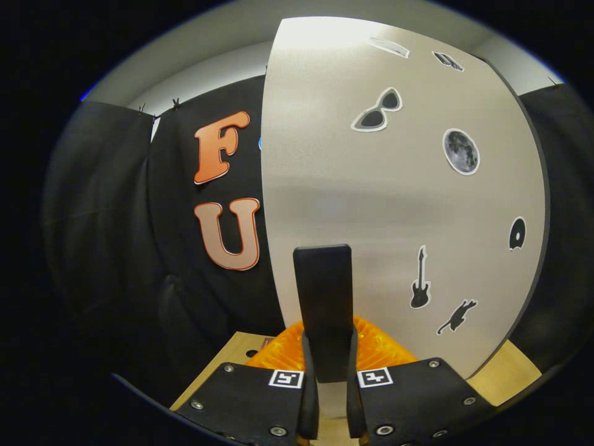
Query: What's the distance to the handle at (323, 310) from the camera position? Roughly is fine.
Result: ~10 cm
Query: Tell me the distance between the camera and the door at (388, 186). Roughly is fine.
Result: ~15 cm
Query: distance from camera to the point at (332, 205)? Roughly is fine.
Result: ~16 cm
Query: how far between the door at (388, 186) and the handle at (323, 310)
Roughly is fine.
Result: ~12 cm
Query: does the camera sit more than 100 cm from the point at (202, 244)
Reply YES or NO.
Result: NO
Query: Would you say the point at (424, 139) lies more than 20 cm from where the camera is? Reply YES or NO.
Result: NO
